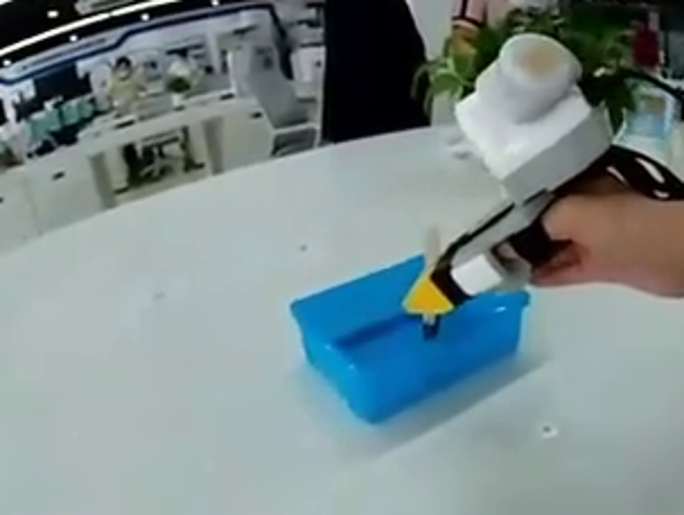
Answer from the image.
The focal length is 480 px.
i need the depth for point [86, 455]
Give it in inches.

13.0 inches

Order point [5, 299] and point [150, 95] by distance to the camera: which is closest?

point [5, 299]

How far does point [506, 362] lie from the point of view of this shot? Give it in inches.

14.7 inches

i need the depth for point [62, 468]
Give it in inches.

12.5 inches

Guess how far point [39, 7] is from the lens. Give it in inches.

154.5 inches

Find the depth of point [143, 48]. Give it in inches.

183.5 inches

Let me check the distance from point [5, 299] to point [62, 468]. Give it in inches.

19.1 inches

